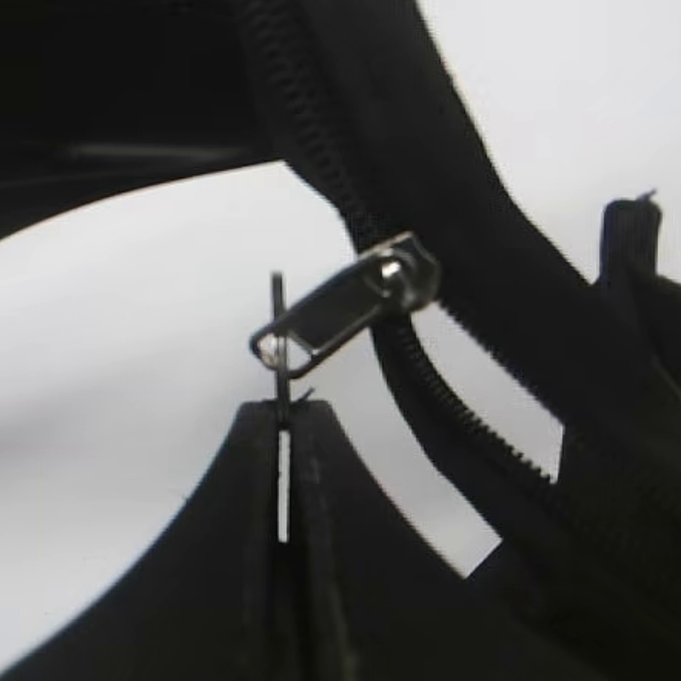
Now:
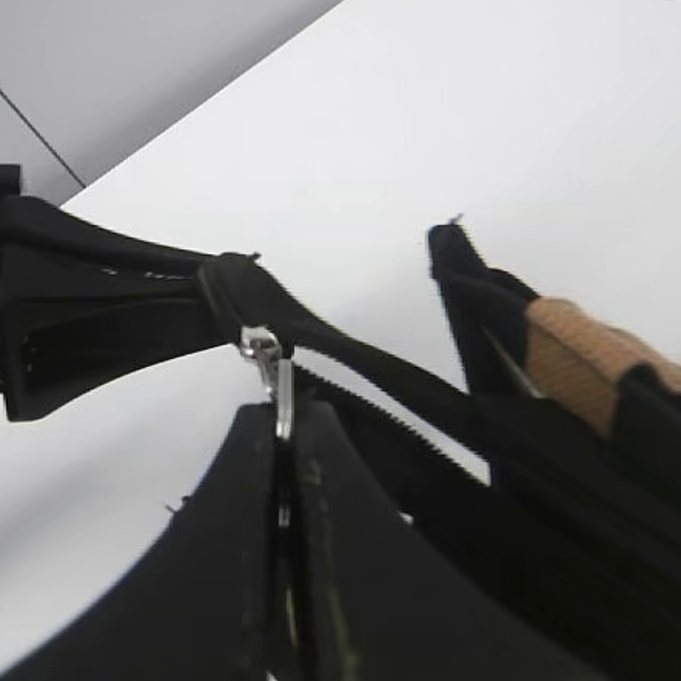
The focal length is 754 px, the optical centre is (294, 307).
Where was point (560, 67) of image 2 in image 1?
[635, 67]
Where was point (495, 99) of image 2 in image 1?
[557, 88]
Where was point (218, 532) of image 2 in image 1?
on the gripper
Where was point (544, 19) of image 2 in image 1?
[623, 12]
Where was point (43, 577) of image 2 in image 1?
out of view
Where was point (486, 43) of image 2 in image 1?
[553, 26]
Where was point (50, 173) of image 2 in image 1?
hidden
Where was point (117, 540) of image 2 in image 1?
[48, 509]
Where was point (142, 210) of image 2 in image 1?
hidden
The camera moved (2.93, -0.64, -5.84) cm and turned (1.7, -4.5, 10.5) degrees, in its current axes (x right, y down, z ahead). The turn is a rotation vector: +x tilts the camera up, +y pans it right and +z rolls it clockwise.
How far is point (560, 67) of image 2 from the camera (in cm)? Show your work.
Match in image 1: (635, 67)
Lens distortion: small
Corrected for the turn = (635, 67) rotated by (-1.7, 4.5, -10.5) degrees = (655, 18)
Parallax in x = 655 - 560 = 95 px
Pixels from centre = 655 - 294 = 361 px
Depth = (focal length * move right - pixels from centre * move ahead) / parallax = (754 * 2.93 - 361 * (-5.84)) / 95 = (2209.22 - (-2108.24)) / 95 = 4317.46 / 95 = 45.4 cm
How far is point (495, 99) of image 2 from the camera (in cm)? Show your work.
Match in image 1: (557, 88)
Lens distortion: small
Corrected for the turn = (557, 88) rotated by (-1.7, 4.5, -10.5) degrees = (578, 56)
Parallax in x = 578 - 495 = 83 px
Pixels from centre = 578 - 294 = 284 px
Depth = (focal length * move right - pixels from centre * move ahead) / parallax = (754 * 2.93 - 284 * (-5.84)) / 83 = (2209.22 - (-1658.56)) / 83 = 3867.78 / 83 = 46.6 cm
